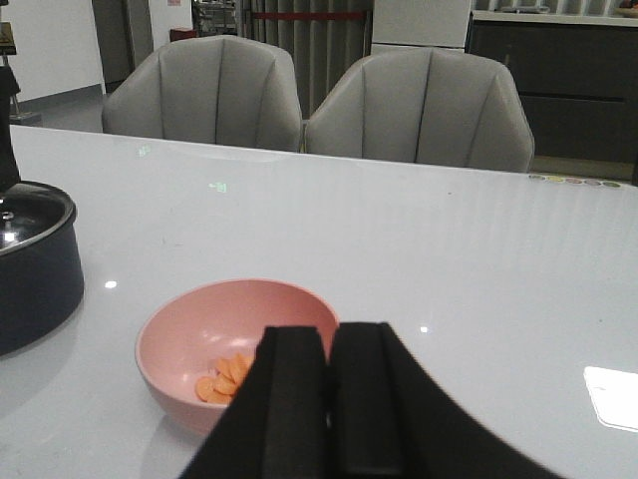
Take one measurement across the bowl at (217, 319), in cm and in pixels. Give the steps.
Real size ≈ 13.2 cm
Edges: (150, 392), (306, 290)
Apparent size = √((306 - 150)² + (392 - 290)²) = 186 px
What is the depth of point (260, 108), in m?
1.167
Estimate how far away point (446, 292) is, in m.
0.491
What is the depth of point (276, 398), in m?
0.087
